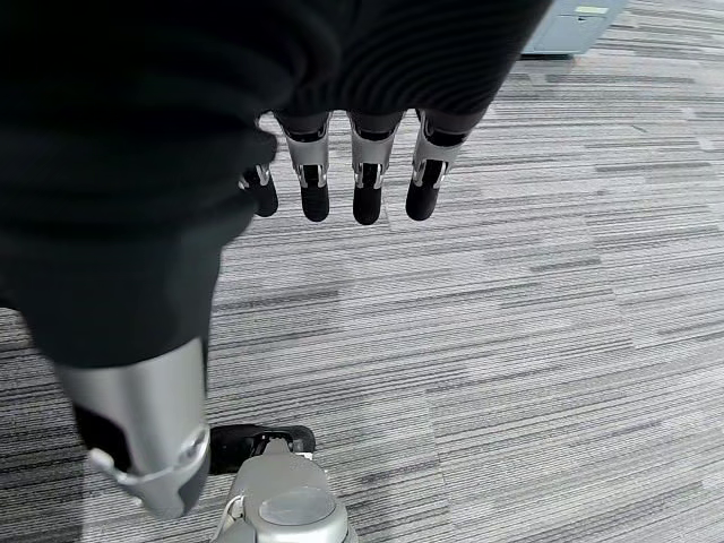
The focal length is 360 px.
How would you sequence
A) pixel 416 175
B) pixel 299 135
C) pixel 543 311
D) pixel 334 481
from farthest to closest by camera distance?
pixel 543 311 → pixel 334 481 → pixel 416 175 → pixel 299 135

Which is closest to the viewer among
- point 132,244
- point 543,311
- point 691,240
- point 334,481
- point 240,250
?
point 132,244

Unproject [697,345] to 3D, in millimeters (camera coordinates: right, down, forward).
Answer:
(758, 125, 759)

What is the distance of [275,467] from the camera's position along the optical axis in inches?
13.33

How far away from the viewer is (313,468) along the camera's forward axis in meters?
0.34

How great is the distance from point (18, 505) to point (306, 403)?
1.338 ft

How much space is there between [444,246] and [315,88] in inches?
26.82

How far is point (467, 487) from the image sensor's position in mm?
592

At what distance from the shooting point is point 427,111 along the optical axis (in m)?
0.08

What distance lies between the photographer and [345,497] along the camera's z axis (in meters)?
0.56

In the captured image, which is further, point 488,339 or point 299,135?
point 488,339

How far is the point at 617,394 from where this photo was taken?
2.261ft

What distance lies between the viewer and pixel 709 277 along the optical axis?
32.41 inches

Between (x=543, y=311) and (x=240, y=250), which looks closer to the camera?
(x=240, y=250)

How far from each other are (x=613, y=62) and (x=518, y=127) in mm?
447

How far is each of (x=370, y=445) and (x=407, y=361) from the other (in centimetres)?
15.3

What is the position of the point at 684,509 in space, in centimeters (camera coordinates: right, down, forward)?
(63.3, 41.3, 64.7)

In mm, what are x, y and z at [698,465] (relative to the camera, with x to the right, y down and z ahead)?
(686, 345, 677)

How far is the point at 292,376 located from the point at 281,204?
31.9cm

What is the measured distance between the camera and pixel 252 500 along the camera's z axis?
11.02 inches

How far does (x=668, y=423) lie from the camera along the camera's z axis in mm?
691

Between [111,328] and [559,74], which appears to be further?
[559,74]

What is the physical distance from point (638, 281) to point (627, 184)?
25.0 cm
